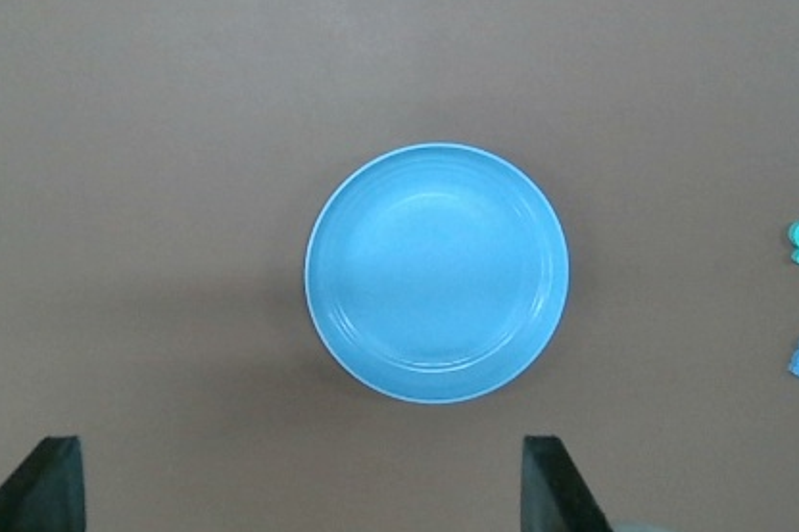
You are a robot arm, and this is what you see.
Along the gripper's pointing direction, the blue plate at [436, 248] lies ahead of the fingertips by 406 mm.
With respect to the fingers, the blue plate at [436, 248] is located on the right.
